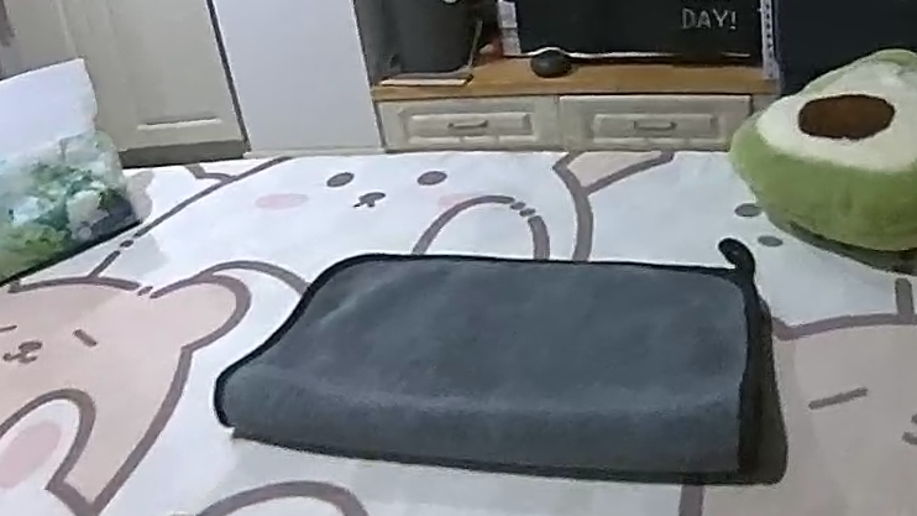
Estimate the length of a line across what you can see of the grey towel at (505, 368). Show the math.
Real span ≈ 30.6 cm
Edge pixels: (220, 380), (764, 359)
Apparent span = √((764 − 220)² + (380 − 359)²) = 544 px
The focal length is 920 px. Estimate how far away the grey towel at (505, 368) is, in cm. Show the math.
Depth = focal length × real span / apparent span = 920 × 30.6 / 544 = 51.8 cm
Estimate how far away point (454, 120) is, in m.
2.413
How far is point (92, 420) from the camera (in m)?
0.553
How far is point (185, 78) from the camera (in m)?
2.563
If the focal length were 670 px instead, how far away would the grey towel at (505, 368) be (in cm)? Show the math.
Depth = focal length × real span / apparent span = 670 × 30.6 / 544 = 37.7 cm
